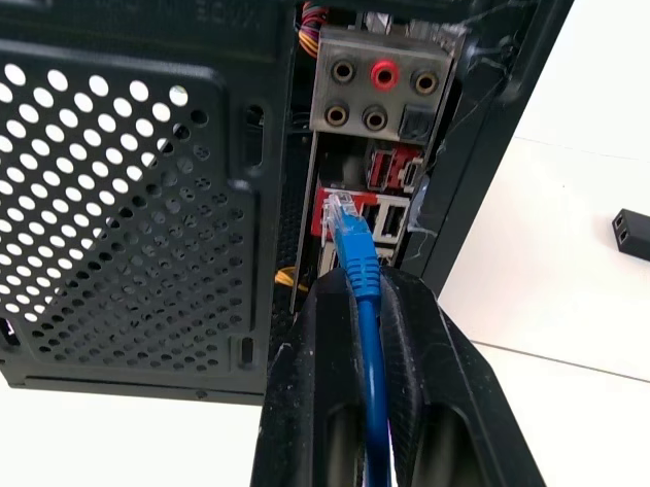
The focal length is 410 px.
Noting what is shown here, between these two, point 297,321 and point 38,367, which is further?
point 38,367

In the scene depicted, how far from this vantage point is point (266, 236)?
0.146m

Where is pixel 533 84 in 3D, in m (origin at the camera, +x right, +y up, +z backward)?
(0.055, 0.042, -0.107)

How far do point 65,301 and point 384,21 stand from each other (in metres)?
0.155

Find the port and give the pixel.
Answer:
[369, 220]

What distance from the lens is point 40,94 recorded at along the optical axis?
0.359ft

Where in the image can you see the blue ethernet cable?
(357, 268)

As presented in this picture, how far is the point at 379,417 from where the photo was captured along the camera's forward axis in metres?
0.070

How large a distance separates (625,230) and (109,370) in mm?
397

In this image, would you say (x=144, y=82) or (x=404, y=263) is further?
(x=404, y=263)

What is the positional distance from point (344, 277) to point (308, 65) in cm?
6.7

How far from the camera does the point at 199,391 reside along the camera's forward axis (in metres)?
0.206

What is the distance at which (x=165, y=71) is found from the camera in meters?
0.107

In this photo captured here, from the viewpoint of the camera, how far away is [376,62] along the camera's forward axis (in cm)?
11.1

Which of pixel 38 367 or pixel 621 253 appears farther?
pixel 621 253

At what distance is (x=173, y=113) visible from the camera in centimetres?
11.5

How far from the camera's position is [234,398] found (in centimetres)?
21.0

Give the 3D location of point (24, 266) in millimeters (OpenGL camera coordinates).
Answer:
(-111, -8, -147)

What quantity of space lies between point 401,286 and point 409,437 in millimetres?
27
